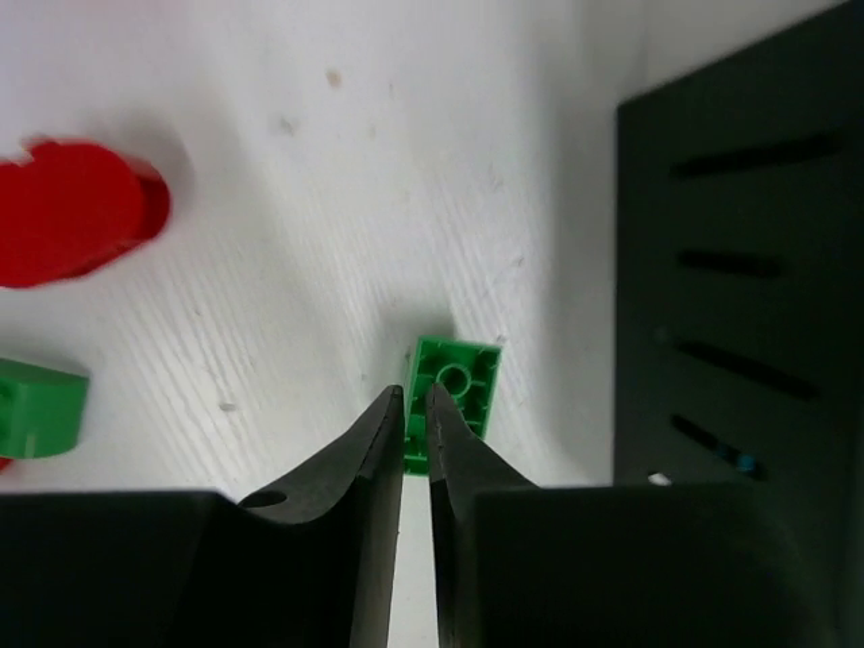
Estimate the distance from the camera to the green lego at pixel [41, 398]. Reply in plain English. Estimated at 20.3 cm.
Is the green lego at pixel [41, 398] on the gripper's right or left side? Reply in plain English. That's left.
